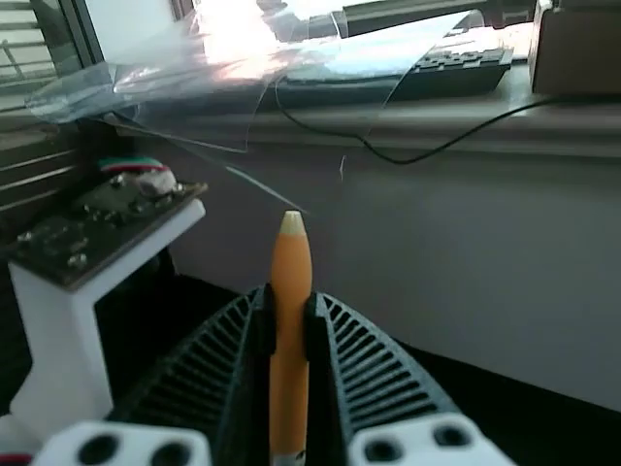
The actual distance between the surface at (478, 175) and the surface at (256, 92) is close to 21 cm.
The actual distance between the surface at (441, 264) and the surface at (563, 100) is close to 17 cm.
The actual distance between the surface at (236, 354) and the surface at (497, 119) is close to 25 cm.
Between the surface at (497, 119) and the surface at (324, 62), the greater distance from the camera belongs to the surface at (324, 62).
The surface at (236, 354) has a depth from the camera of 10 cm.
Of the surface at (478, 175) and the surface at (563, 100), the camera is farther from the surface at (478, 175).
